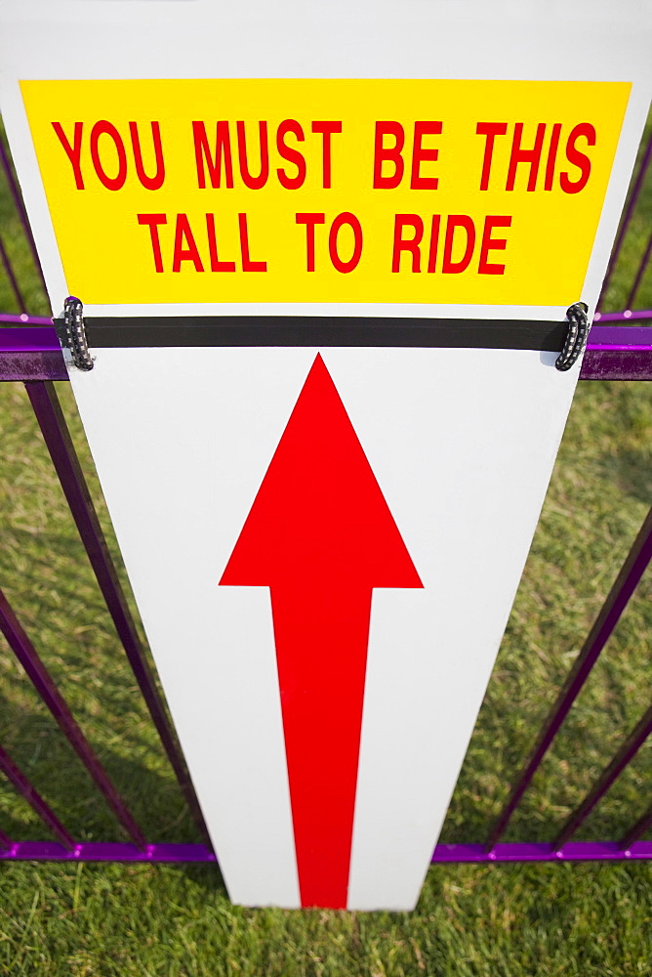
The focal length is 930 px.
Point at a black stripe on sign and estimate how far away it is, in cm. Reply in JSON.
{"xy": [324, 331], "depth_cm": 61.1}
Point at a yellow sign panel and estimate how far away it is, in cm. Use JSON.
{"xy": [324, 186], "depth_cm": 56.4}
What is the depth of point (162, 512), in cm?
71.3
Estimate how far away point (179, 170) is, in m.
0.561
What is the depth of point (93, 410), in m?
0.654
